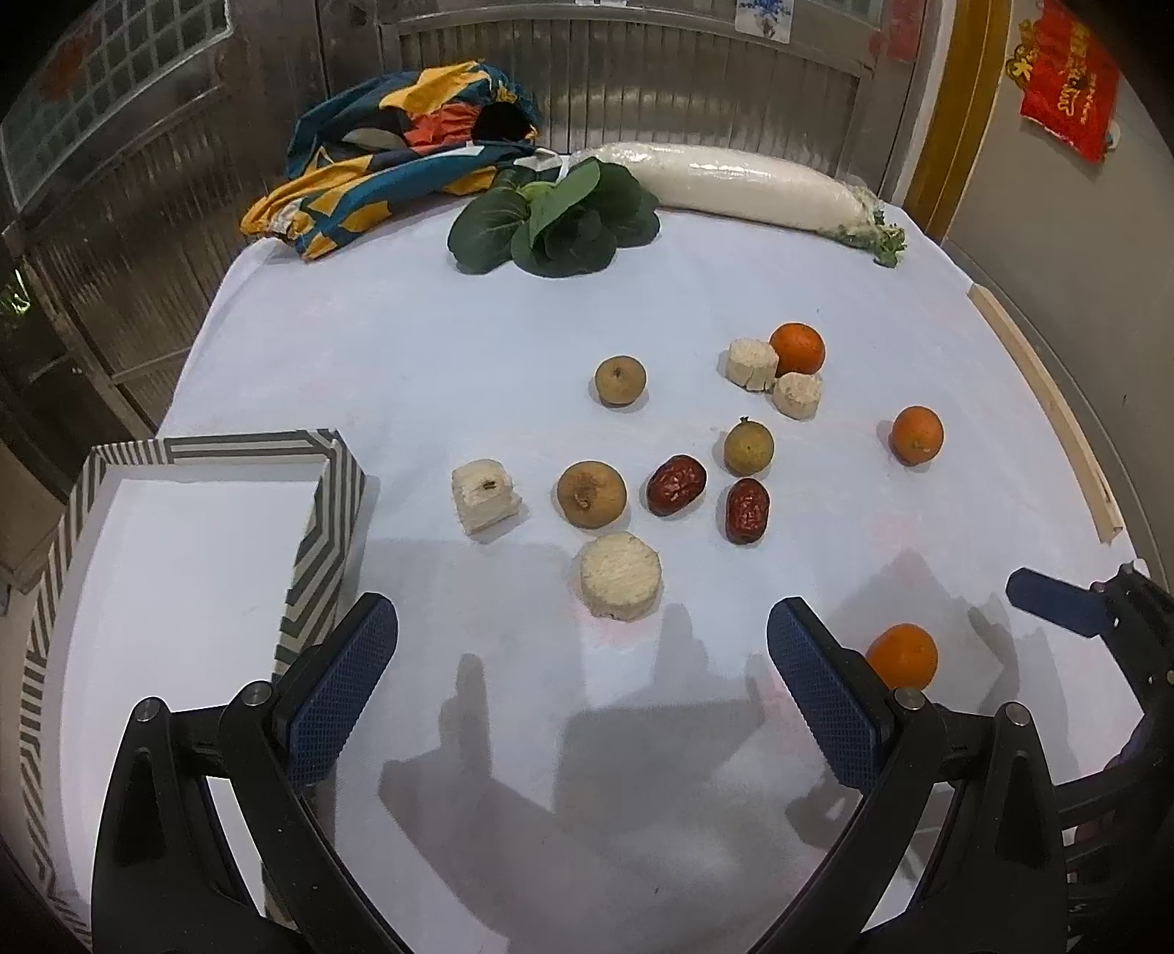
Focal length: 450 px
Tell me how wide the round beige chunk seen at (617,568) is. To fit around the round beige chunk seen at (617,568), the fingers should spread 29 mm.
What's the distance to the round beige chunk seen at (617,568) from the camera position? The image puts the round beige chunk seen at (617,568) at a depth of 160 mm.
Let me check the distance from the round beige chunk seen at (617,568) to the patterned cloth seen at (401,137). A straight line from the round beige chunk seen at (617,568) to the patterned cloth seen at (401,137) would be 487 mm long.
